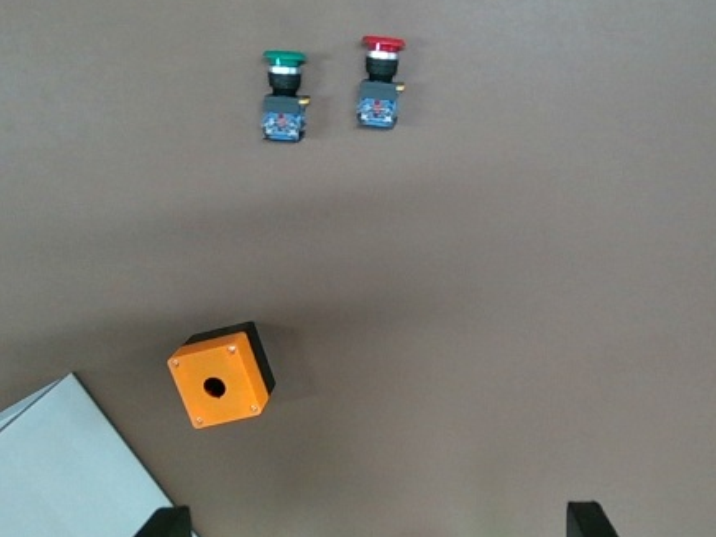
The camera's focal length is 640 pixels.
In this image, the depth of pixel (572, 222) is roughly 60.7 centimetres.
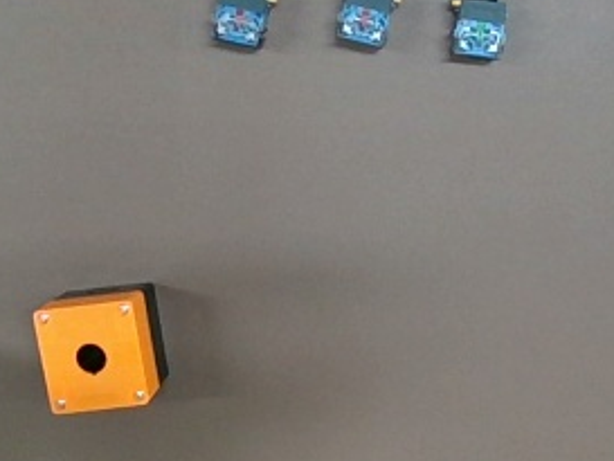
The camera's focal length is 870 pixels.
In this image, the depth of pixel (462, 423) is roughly 68.2 centimetres.
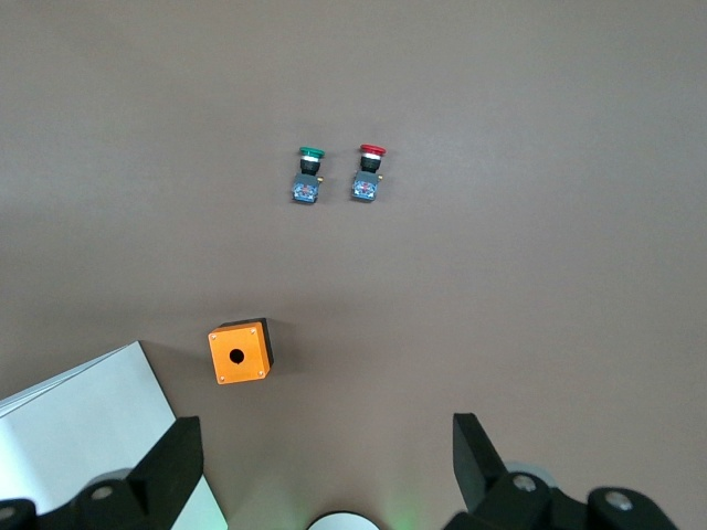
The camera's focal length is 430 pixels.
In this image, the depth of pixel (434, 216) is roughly 65.2 centimetres.
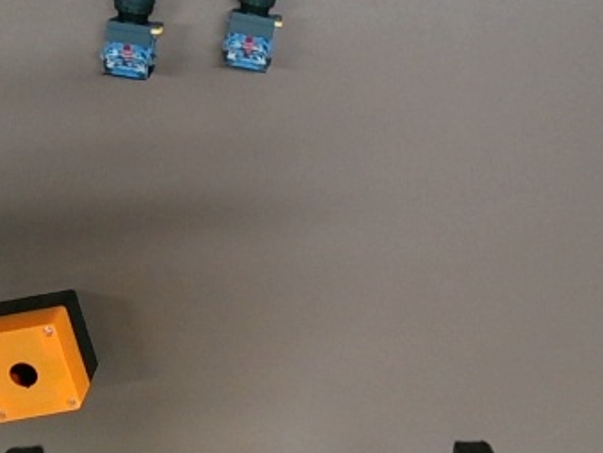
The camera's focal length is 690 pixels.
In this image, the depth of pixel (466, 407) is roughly 64.6 centimetres.
